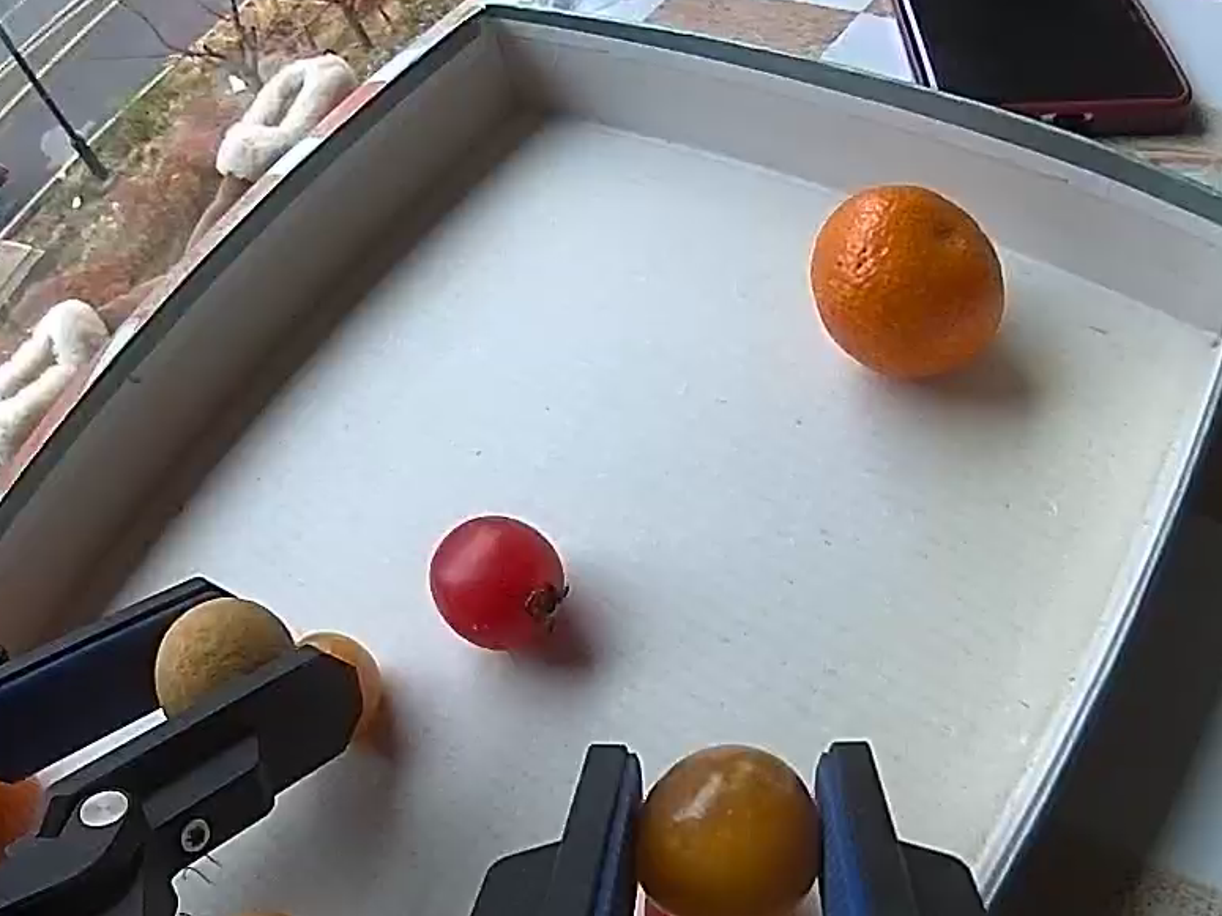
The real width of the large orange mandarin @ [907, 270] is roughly 36 mm.
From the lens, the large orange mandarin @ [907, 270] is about 168 mm away.
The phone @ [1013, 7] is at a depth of 246 mm.
